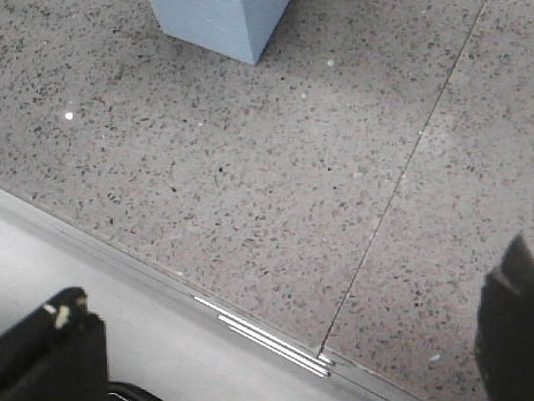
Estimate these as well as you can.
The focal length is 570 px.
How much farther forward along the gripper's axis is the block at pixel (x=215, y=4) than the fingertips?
About 0.189 m.
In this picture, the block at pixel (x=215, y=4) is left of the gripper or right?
Left.
